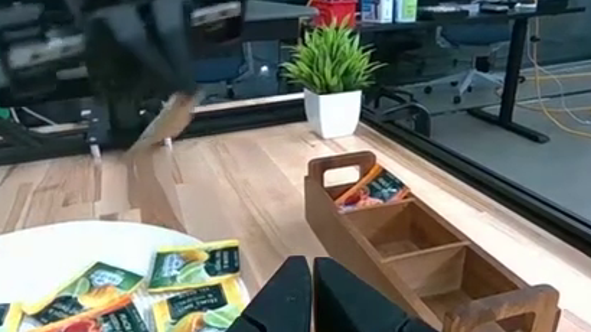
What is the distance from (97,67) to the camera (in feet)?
1.04

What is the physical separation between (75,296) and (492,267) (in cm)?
30.9

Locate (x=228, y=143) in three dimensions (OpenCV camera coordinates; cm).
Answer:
(-10.4, -3.4, 71.7)

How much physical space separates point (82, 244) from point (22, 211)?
0.14 metres

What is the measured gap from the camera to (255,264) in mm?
398

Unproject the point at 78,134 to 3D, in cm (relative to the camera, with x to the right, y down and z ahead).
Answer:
(-33.4, -4.8, 70.3)

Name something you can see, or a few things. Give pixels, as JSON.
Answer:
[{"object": "three-compartment tray", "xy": [423, 251]}]

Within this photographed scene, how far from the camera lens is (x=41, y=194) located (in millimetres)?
557

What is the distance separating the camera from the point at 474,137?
127.25 inches

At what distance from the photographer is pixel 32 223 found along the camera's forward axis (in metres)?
0.48

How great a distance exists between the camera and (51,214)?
1.646 feet

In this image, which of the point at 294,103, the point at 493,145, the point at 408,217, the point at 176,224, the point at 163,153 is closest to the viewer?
the point at 408,217

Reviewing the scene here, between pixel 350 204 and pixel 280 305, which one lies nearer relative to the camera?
pixel 280 305

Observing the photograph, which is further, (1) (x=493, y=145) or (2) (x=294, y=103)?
(1) (x=493, y=145)

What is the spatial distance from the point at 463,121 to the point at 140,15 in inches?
140.31

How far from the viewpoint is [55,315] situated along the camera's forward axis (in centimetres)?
33.4

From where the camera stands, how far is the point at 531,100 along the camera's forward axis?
394.8 cm

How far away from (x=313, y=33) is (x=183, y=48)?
1.325ft
